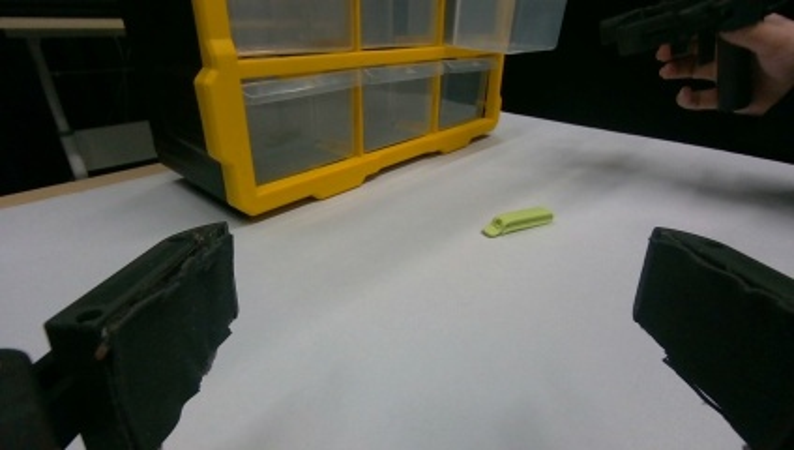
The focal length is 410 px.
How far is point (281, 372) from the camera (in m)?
0.192
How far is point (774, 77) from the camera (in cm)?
35.0
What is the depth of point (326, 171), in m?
0.363
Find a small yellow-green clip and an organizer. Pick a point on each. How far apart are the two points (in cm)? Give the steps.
Small yellow-green clip: at (517, 220), depth ≈ 31.7 cm
Organizer: at (309, 90), depth ≈ 32.0 cm
Gap across the image ≈ 19.2 cm
Depth gap = 32.0 - 31.7 = 0.3 cm
Distance = sqrt(gap across the image^2 + depth gap^2) = sqrt(19.2^2 + 0.3^2) = 19.2 cm
